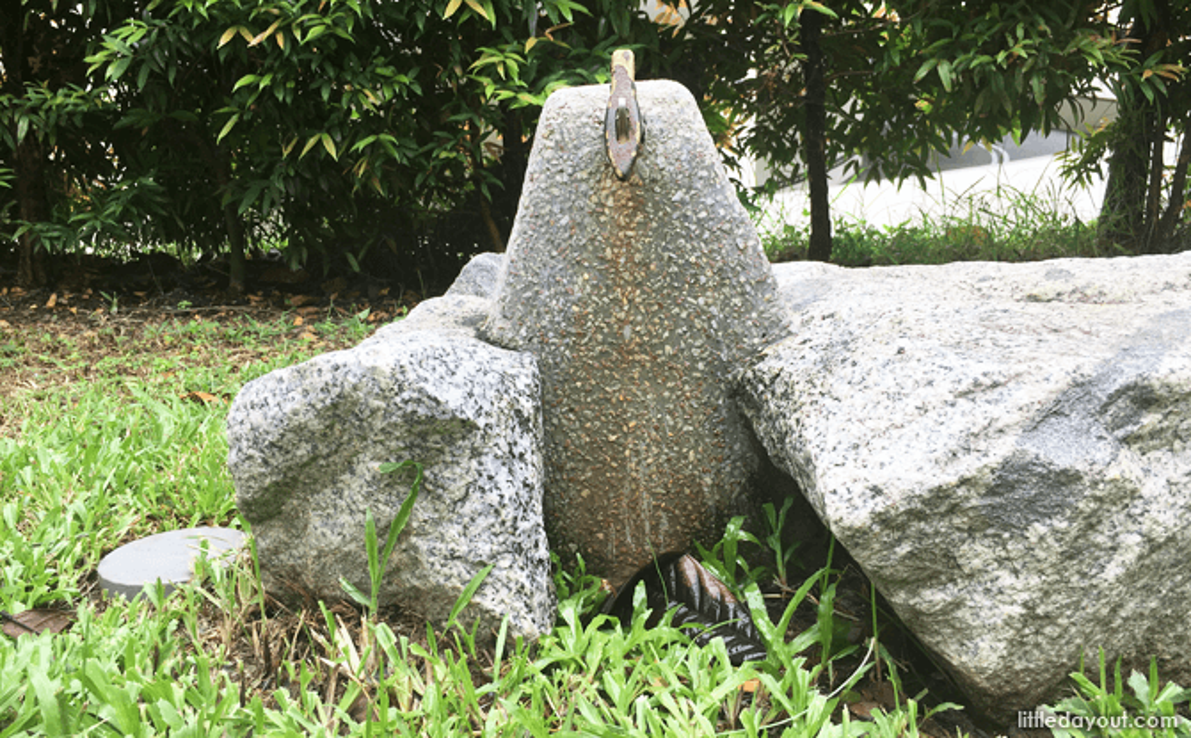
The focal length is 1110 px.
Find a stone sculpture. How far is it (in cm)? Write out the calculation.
Position in the image: (637, 328)
Endpoints: (637, 86), (647, 559)
Span in pixels = √((647 − 637)² + (559 − 86)²) = 473 px
Physical span ≈ 57.1 cm
Distance from the camera = focal length × physical span / span in pixels = 1110 × 57.1 / 473 = 134.0 cm
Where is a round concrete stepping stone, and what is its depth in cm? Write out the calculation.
Position in the image: (164, 559)
Endpoints: (100, 580), (242, 534)
Span in pixels = √((242 − 100)² + (580 − 534)²) = 149 px
Physical span ≈ 19.3 cm
Distance from the camera = focal length × physical span / span in pixels = 1110 × 19.3 / 149 = 143.8 cm
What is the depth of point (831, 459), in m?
1.193
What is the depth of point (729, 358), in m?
1.352
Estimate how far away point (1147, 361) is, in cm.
115.9
